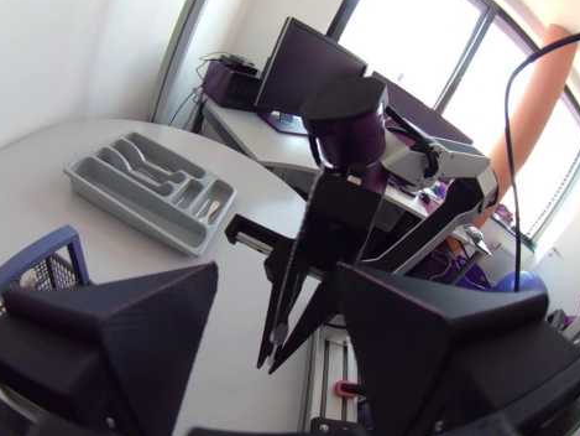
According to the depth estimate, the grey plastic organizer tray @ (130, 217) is 18.8 inches from the camera.
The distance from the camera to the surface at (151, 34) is 34.1 inches.
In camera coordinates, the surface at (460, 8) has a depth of 63.3 inches.
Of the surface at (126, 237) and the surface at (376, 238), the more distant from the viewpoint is the surface at (376, 238).
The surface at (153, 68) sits 41.3 inches from the camera.
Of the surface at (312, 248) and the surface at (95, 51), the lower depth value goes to the surface at (312, 248).
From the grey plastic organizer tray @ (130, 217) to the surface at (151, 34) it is 34.8 inches.
